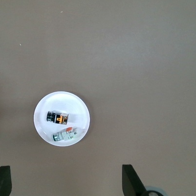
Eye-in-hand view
In this image, is the orange switch at <58, 118> less than 0.2m from the tips of the fingers?
no

